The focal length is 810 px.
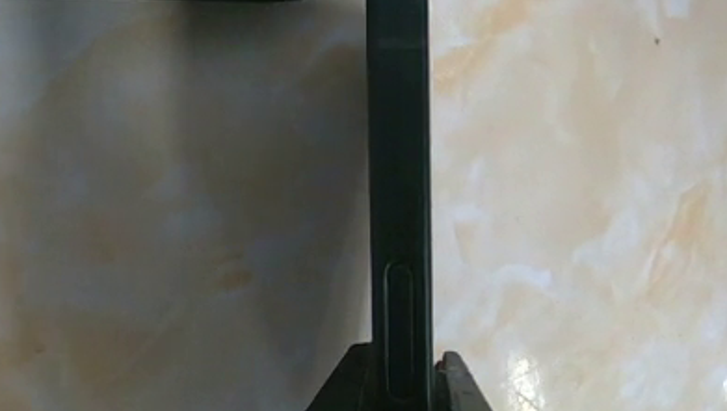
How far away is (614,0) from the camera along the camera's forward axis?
205 millimetres

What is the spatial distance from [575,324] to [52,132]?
5.79 inches

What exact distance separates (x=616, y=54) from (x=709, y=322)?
10.6 centimetres

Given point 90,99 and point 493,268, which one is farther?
point 493,268

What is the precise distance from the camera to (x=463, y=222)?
18.9 centimetres

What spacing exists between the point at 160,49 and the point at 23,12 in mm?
22

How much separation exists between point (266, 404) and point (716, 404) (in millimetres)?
184

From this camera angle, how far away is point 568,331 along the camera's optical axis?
0.22 metres

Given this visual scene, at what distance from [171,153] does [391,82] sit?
2.28 inches

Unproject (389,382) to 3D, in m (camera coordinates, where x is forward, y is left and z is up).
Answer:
(0.100, -0.003, -0.022)

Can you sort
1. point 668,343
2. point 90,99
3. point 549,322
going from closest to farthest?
point 90,99 < point 549,322 < point 668,343

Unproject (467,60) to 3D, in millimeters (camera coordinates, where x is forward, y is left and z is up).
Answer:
(181, -23, 32)

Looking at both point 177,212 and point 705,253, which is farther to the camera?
point 705,253

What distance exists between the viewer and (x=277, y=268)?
16.2 cm

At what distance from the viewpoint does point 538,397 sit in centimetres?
21.7

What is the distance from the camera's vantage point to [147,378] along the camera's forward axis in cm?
15.0

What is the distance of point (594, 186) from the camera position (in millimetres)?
214

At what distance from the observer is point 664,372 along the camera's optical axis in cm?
25.2

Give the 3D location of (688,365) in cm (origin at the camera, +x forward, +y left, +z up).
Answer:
(25.9, -10.8, -5.3)

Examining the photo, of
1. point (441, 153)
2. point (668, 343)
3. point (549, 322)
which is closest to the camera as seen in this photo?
point (441, 153)

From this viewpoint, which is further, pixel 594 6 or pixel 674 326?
pixel 674 326

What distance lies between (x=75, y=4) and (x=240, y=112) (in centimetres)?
3.4

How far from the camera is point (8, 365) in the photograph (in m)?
0.14
